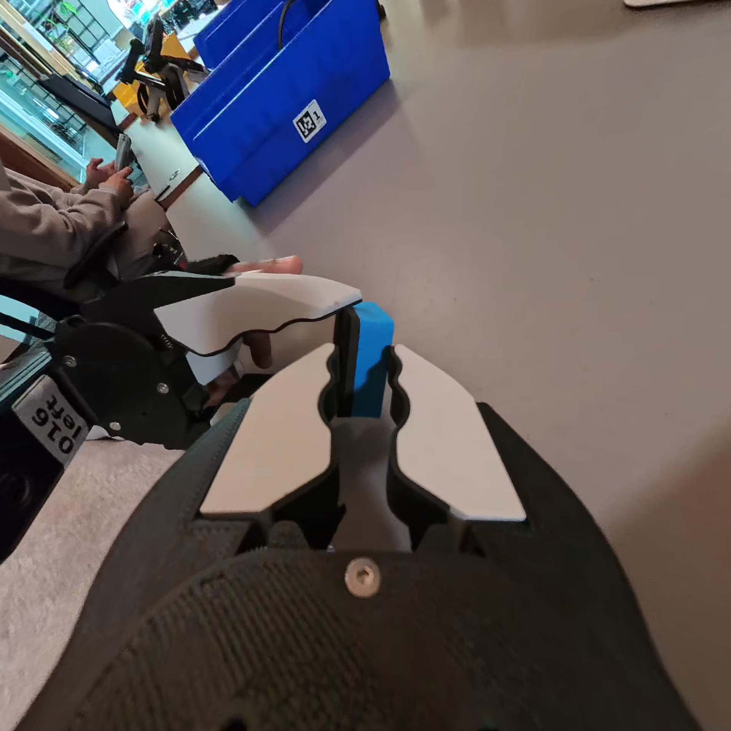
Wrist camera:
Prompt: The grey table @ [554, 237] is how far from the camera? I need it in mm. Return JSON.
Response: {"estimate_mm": 213}

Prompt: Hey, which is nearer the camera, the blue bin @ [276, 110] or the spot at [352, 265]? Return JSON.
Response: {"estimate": "spot at [352, 265]"}

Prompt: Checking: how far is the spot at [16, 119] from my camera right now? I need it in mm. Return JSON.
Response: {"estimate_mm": 3899}

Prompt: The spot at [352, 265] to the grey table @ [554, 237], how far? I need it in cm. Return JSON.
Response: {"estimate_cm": 16.6}

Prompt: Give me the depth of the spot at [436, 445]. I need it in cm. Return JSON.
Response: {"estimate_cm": 8.0}

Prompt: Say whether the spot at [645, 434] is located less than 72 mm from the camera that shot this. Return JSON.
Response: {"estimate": false}

